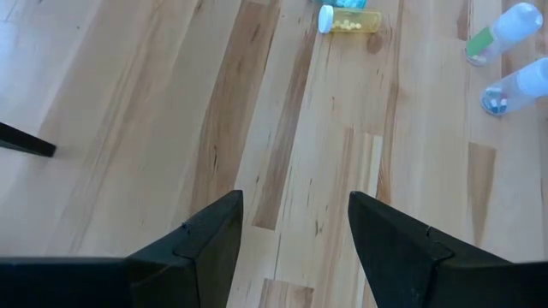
In the camera's view, should the gripper head left or right to get from the white-capped bottle at 518,24 to the yellow bottle at 339,20?
[A] right [B] left
B
Measured horizontally, which side edge of the photo is a shorter distance from the cap at 533,73: right or left?
[A] right [B] left
A
Which side of the photo is the white-capped bottle at 518,24 not on, right or left?
[A] right [B] left
B
If the image were mirrored left to right before planning, on which side, left or right, would the cap at 533,73 appear?
[A] right [B] left
B
